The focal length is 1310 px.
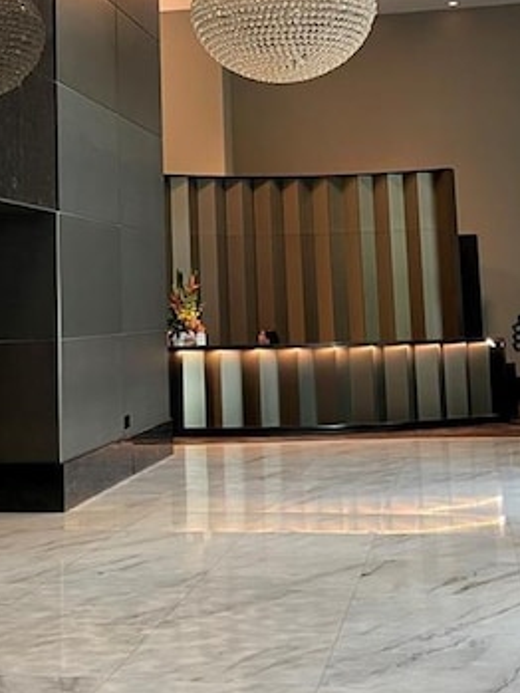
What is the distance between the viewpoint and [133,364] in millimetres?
10916

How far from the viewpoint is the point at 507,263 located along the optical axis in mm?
19365

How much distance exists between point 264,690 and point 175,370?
1007cm

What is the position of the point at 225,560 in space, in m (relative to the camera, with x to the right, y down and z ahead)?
(-0.19, 1.10, 7.05)

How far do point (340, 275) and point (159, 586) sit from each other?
31.8ft

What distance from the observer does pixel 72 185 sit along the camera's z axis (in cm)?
915

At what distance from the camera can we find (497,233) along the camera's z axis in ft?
63.6

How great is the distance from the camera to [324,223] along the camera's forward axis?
15.8 m

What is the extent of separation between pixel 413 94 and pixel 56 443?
39.3 feet

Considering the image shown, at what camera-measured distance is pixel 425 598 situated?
606cm

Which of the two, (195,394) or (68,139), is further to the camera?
(195,394)

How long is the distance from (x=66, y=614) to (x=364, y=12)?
16.6 feet

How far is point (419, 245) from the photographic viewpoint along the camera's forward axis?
51.3 ft

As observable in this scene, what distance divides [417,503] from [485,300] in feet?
35.0

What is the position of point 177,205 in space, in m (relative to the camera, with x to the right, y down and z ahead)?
(-0.97, -1.66, 15.37)

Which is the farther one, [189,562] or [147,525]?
[147,525]

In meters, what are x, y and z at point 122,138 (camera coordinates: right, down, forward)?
(-1.12, -1.69, 10.53)

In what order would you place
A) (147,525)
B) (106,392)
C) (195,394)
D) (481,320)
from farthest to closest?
(481,320)
(195,394)
(106,392)
(147,525)

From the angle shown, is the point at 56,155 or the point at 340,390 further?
the point at 340,390

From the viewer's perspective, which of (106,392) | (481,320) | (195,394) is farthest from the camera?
(481,320)

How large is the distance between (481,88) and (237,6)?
11082 millimetres

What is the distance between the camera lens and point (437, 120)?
19435mm

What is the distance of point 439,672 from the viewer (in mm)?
4824
